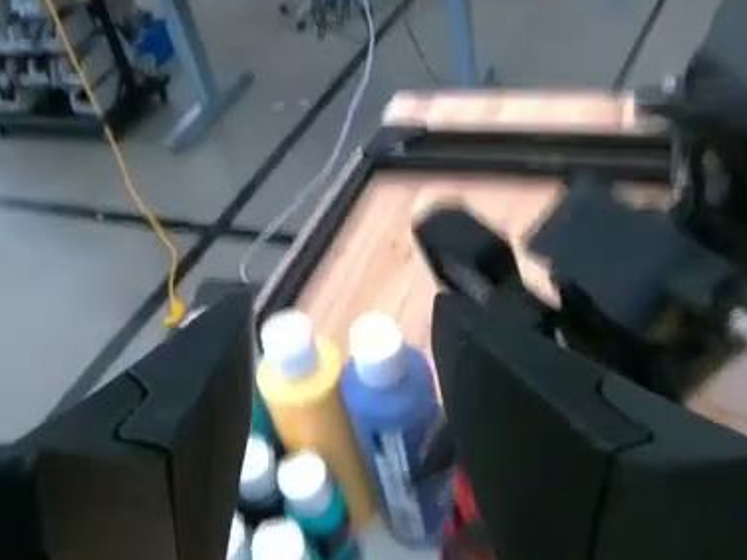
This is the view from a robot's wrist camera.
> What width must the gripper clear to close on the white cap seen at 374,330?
Around 2.6 cm across.
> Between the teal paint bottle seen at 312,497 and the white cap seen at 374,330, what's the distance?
9.4 cm or so.
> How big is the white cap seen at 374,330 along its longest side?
Around 3.8 cm, longest side.
